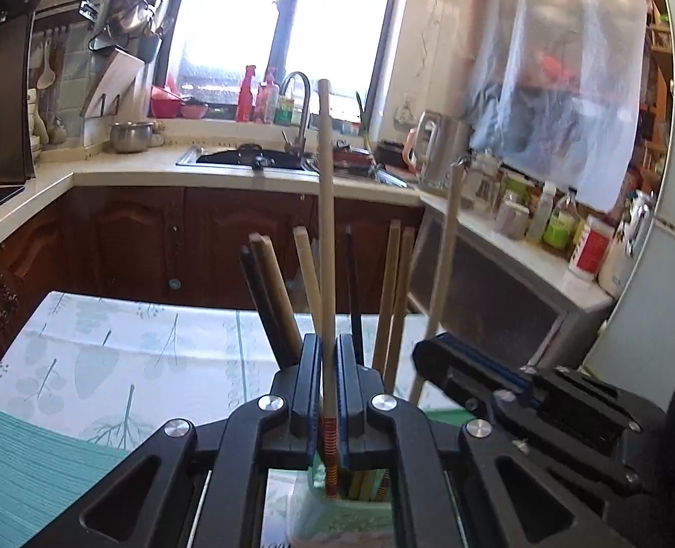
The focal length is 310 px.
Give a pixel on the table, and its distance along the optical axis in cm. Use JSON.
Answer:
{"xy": [87, 369], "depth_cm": 25.4}

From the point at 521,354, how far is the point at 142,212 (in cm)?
97.9

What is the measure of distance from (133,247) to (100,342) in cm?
49.5

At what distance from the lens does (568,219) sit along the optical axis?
689mm

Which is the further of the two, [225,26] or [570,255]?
[225,26]

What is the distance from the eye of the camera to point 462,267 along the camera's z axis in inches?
30.51

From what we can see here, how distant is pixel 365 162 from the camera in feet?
3.389

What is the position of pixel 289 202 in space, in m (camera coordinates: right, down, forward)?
(-0.127, -0.190, 0.800)

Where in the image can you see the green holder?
[343,515]

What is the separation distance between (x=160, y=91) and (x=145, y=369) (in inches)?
45.56

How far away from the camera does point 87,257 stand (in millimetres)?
650

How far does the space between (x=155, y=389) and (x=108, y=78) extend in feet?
2.973

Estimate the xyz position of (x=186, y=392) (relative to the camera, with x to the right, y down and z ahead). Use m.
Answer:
(-0.160, 0.128, 0.282)

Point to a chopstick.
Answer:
(326, 244)

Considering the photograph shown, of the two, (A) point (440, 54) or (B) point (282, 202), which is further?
(A) point (440, 54)

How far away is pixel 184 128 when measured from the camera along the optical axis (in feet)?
3.341

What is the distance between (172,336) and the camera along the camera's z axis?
1.133 ft

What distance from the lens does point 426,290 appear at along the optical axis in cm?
91.4

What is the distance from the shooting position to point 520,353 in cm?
59.5
